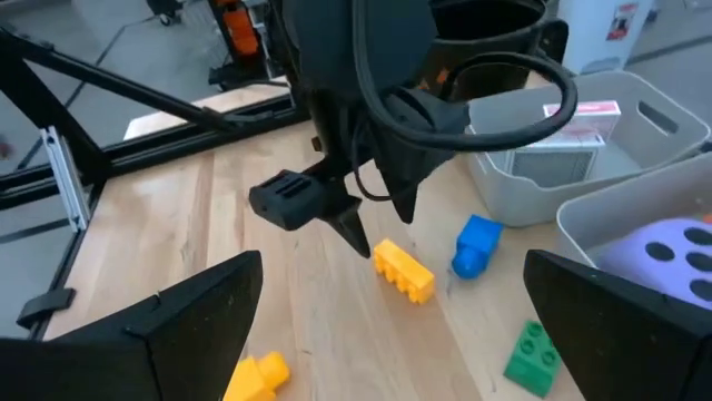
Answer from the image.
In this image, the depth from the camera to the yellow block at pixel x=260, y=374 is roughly 29.3 centimeters.
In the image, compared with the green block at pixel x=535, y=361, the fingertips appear higher.
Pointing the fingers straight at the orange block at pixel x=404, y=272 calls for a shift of 3.3 centimeters right and 12.1 centimeters down.
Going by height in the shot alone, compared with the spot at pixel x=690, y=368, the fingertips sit higher.
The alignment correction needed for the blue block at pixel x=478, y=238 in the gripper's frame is 10.5 centimeters right and 9.6 centimeters down.
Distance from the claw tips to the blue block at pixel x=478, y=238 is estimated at 25.6 centimeters.
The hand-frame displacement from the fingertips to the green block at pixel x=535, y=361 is 12.5 centimeters right, 15.3 centimeters down and 11.7 centimeters forward.
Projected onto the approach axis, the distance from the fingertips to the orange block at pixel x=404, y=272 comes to 19.3 centimeters.
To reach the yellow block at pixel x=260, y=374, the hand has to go left.
